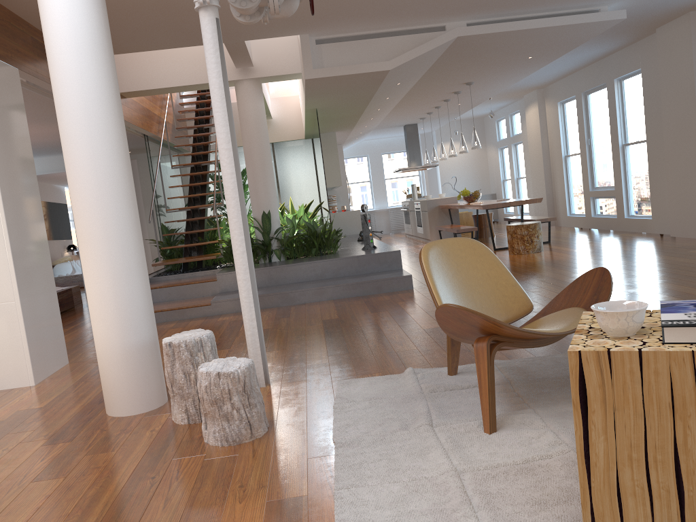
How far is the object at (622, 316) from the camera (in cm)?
172.6
